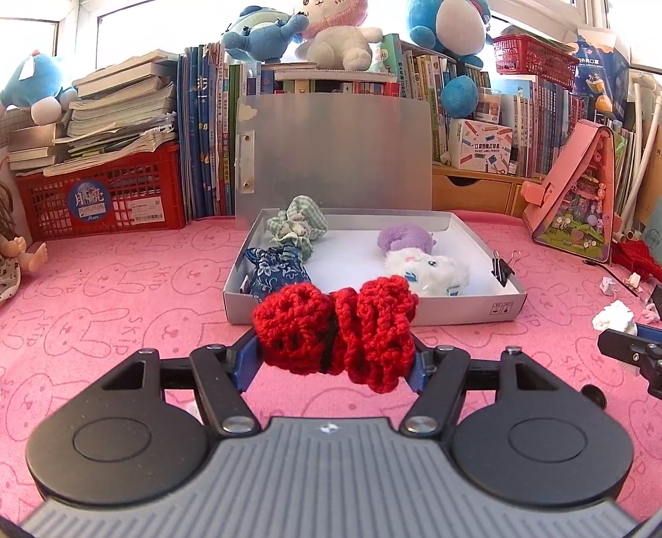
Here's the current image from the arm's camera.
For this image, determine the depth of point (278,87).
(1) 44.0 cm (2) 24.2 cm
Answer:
1
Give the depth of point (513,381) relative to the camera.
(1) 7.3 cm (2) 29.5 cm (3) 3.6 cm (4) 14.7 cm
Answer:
1
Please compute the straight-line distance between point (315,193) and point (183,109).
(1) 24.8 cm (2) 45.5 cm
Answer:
1
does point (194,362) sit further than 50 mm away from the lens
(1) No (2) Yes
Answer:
2
